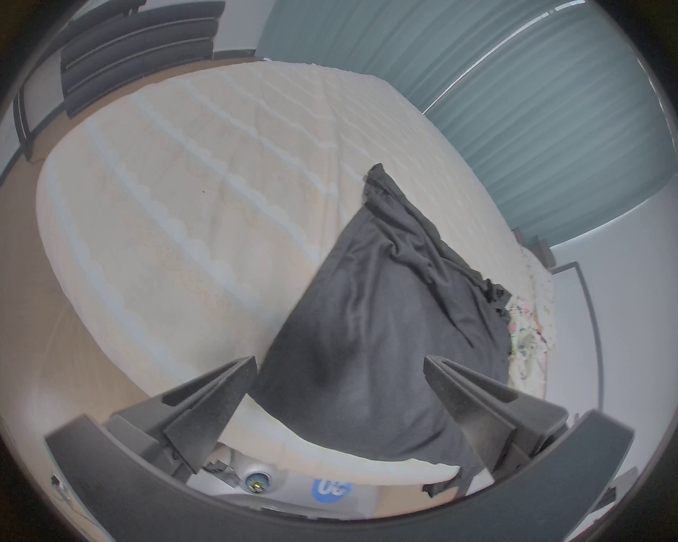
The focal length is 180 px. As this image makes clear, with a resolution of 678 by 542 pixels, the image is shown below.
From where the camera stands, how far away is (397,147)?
0.38 m

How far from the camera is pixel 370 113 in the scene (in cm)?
39.4

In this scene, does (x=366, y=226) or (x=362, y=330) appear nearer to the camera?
(x=362, y=330)

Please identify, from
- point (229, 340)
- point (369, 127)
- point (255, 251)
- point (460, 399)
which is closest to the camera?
point (460, 399)

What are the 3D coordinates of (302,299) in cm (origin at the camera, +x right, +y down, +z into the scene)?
(-3.0, 2.4, 15.1)

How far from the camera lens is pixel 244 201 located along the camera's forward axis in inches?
6.21

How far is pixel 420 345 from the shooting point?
19.8cm

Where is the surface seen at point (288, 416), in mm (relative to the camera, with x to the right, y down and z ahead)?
(-37, 110, 112)

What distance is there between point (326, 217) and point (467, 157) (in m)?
1.60

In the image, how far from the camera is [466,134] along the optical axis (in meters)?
0.99

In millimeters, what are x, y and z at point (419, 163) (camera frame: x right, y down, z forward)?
(209, -276, 406)

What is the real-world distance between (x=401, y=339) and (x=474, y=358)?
20.2 cm

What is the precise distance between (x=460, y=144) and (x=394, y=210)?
4.834ft

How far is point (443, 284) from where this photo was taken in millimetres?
256

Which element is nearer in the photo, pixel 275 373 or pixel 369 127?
pixel 275 373

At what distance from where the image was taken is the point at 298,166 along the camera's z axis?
0.20 meters

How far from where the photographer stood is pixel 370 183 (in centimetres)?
24.9

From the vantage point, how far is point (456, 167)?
65.6 centimetres

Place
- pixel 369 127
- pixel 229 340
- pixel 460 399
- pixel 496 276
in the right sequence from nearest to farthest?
1. pixel 460 399
2. pixel 229 340
3. pixel 369 127
4. pixel 496 276

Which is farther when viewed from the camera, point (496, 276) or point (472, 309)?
point (496, 276)

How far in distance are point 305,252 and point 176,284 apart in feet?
0.37

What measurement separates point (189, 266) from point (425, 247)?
0.29 metres

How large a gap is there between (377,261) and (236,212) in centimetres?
15.2
